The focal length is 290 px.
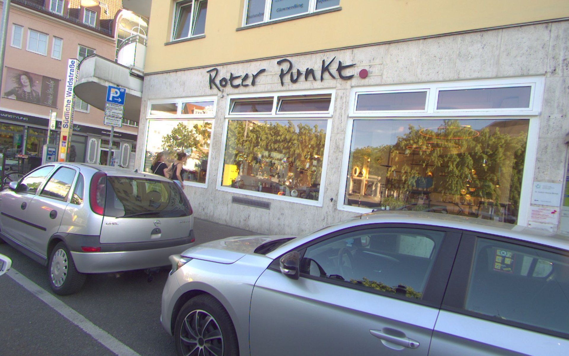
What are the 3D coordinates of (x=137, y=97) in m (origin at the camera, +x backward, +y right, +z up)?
(-10.24, -5.22, 2.98)

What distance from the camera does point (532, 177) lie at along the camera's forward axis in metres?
4.80

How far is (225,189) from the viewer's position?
8124mm

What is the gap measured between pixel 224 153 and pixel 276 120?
1.86 metres

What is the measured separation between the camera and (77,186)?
3.36 meters

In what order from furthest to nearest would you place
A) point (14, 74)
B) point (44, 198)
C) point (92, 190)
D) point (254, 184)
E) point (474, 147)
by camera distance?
point (14, 74) > point (474, 147) > point (254, 184) > point (44, 198) > point (92, 190)

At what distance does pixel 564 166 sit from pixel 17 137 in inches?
1381

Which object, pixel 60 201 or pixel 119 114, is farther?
pixel 119 114

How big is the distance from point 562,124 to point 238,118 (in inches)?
262

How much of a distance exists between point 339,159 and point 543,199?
3511mm

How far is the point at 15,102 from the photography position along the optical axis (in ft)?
69.0

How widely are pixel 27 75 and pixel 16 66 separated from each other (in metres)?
0.80

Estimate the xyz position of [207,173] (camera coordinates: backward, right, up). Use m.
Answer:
(-9.57, -2.57, 0.38)

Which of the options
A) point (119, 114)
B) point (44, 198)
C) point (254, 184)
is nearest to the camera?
point (44, 198)

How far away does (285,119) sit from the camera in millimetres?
7216

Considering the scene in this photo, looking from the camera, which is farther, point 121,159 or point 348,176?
point 121,159

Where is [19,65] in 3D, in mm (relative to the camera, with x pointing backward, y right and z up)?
(-21021, -19123, 8307)

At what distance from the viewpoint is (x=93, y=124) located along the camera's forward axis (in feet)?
78.7

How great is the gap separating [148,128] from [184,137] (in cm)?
162

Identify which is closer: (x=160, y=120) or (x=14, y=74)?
(x=160, y=120)

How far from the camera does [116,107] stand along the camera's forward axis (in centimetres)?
924

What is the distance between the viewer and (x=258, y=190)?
9.31 metres

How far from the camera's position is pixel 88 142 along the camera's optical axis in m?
23.9
